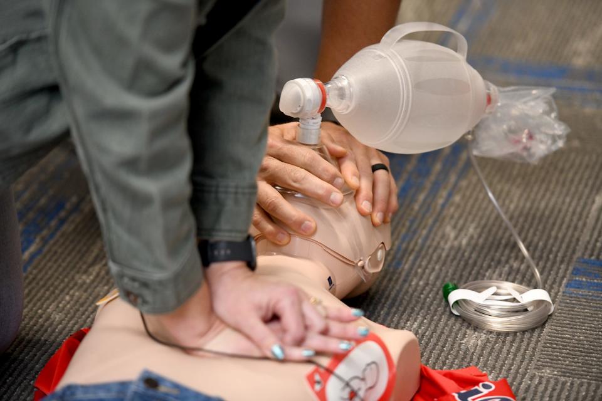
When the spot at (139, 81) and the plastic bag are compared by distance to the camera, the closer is the spot at (139, 81).
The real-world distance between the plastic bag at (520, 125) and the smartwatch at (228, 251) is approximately sixty-nine centimetres.
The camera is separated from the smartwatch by one hundred fourteen centimetres.
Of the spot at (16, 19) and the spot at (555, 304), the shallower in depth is the spot at (16, 19).
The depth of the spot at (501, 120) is one hundred sixty-eight centimetres.
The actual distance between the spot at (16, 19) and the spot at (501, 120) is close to eighty-one centimetres.
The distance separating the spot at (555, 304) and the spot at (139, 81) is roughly seventy-two centimetres.
